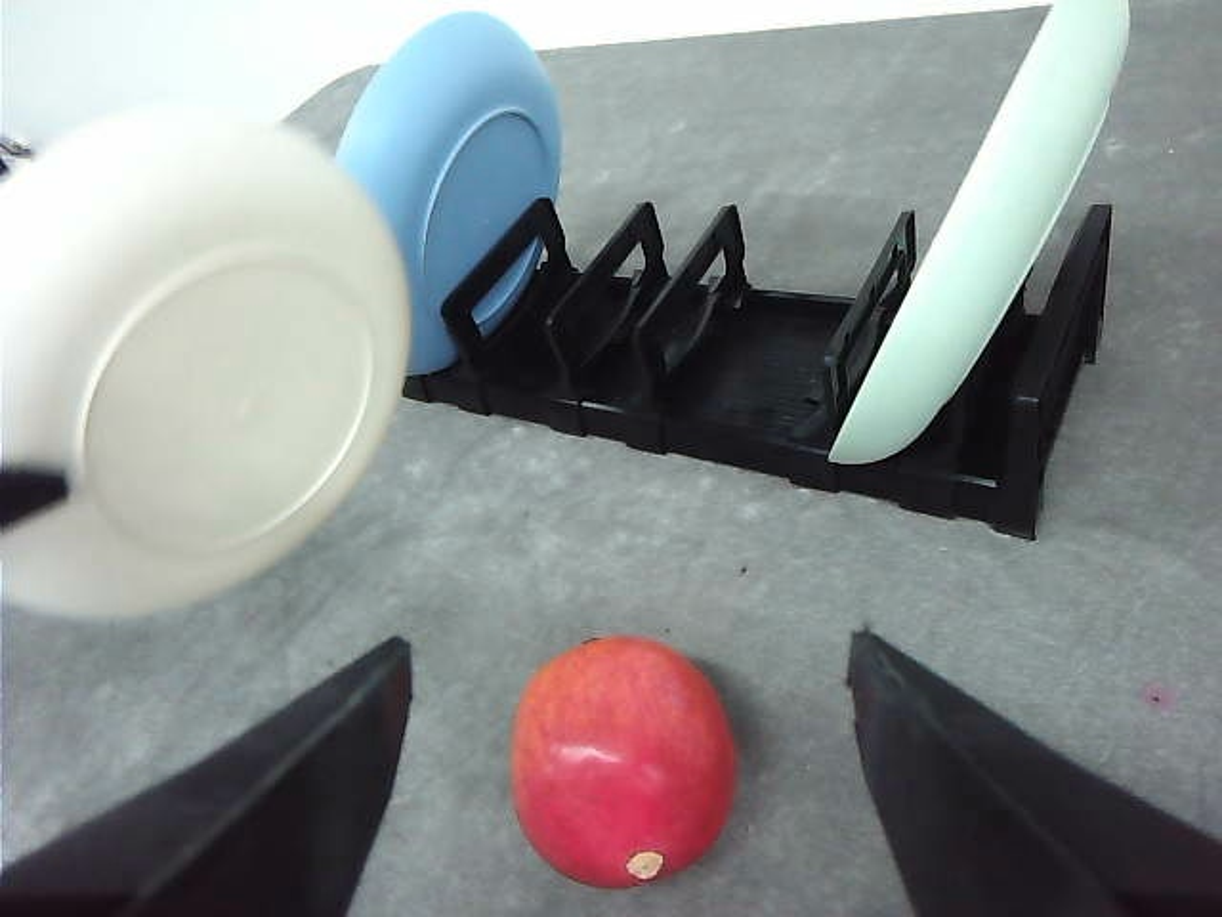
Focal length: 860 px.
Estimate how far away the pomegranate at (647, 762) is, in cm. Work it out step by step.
True size: about 7.4 cm
Edge pixels: (512, 762), (736, 762)
Size in pixels = 736 - 512 = 224 px
Distance from the camera = focal length * true size / size in pixels = 860 * 7.4 / 224 = 28.4 cm
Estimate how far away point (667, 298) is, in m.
0.40
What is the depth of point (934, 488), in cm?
35.5
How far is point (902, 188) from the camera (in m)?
0.52
